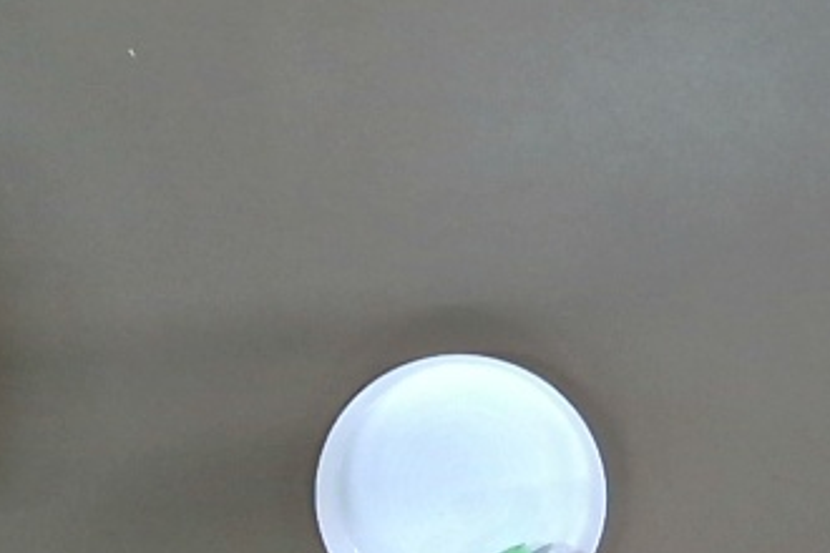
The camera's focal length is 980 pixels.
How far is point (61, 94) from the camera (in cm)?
61.5
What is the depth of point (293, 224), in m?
0.62
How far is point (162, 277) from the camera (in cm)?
62.4
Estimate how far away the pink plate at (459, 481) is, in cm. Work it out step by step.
True size ~ 18.6 cm
Opposite edges: (315, 496), (607, 496)
Size in the image = 607 - 315 = 292 px
Depth = focal length * true size / size in the image = 980 * 18.6 / 292 = 62.4 cm
